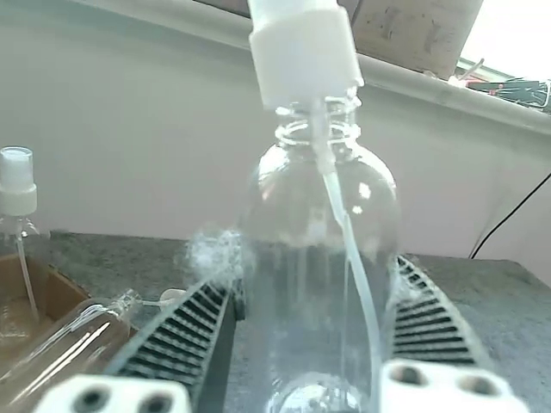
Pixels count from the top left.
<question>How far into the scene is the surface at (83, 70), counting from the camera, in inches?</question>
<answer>15.6</answer>
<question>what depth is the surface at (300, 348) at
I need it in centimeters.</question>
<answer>11.3</answer>
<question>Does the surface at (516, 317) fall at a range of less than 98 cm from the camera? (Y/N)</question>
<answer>Y</answer>
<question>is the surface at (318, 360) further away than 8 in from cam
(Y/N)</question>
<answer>N</answer>
